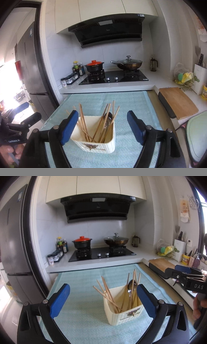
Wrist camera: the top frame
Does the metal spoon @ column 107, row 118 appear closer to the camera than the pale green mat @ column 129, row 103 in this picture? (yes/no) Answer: yes
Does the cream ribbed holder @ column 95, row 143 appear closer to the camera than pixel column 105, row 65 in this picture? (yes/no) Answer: yes
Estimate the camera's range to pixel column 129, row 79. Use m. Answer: Maybe 0.784 m.
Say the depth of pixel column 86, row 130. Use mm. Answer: 309 mm from the camera.
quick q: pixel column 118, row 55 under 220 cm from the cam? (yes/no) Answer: yes
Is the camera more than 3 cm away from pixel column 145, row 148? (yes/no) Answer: yes
